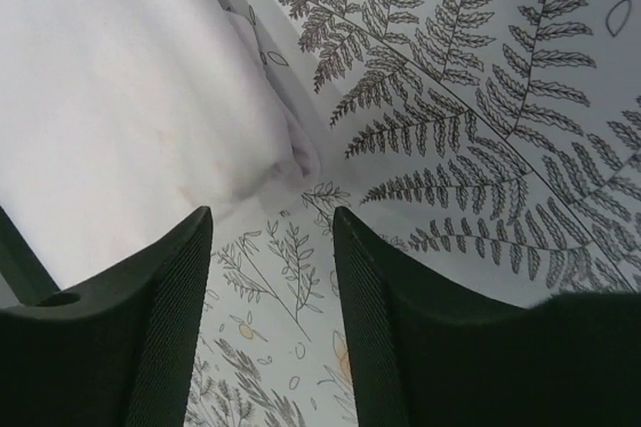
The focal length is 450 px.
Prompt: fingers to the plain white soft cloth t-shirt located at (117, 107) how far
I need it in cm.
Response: around 9.1 cm

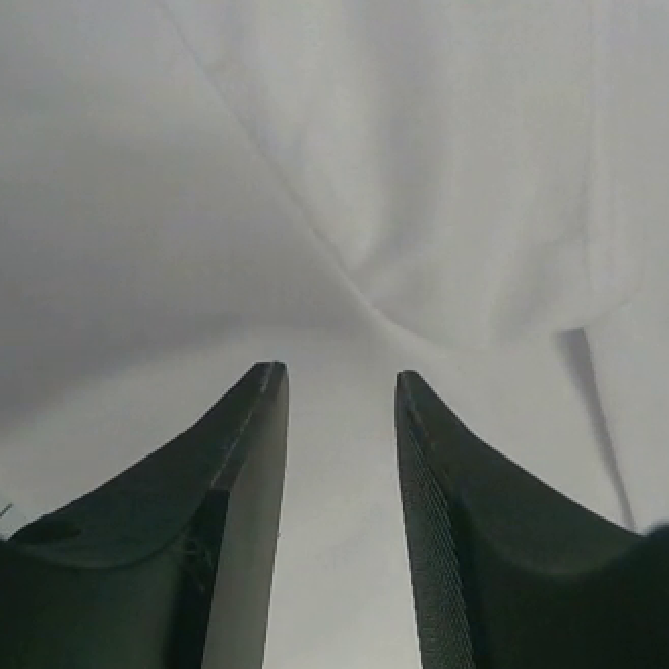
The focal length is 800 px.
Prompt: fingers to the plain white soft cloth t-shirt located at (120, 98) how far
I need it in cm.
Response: around 6.8 cm

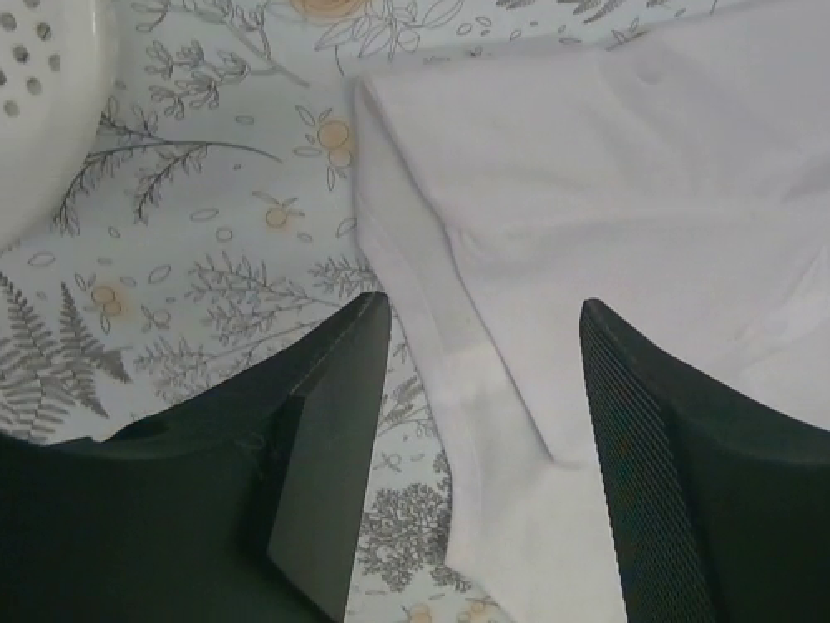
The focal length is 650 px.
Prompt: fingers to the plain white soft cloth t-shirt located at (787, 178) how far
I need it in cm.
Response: around 21.9 cm

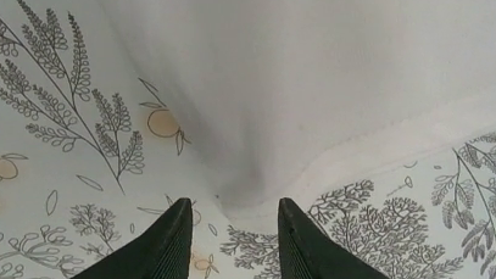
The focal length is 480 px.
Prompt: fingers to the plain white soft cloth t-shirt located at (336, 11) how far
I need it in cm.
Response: around 6.7 cm

